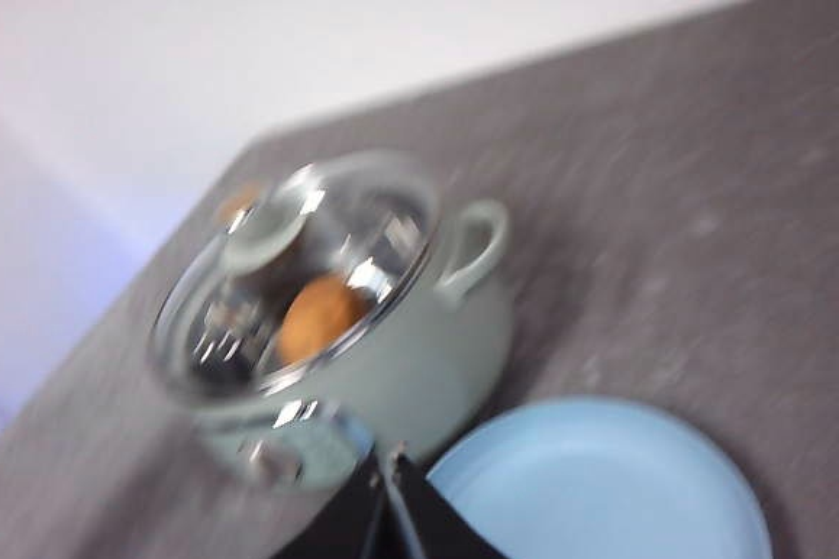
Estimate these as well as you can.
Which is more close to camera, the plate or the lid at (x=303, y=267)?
plate

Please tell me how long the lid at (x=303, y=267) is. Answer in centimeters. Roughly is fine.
23

